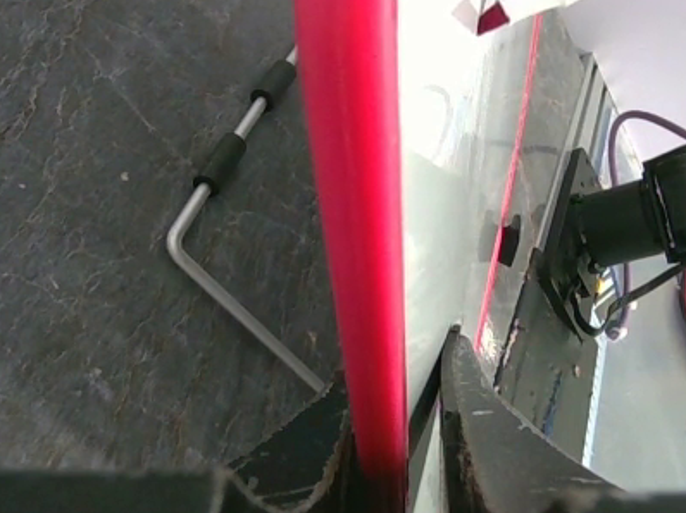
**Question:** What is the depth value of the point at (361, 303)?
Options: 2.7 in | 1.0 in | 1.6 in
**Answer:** 2.7 in

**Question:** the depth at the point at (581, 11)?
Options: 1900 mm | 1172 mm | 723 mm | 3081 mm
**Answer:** 723 mm

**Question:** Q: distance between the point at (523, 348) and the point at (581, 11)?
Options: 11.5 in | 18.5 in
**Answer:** 18.5 in

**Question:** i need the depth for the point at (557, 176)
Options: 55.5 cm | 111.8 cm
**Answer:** 55.5 cm

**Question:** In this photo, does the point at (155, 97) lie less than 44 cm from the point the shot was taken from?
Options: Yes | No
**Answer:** Yes

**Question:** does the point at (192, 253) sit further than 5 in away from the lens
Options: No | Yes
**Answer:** Yes

